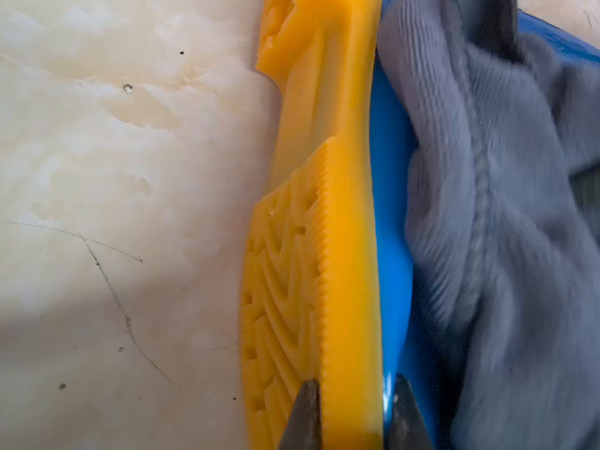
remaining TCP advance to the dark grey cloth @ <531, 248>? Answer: 0.8 in
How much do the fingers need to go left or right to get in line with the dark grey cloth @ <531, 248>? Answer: right by 1.9 in
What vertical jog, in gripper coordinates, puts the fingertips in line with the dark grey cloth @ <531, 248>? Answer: up by 1.2 in
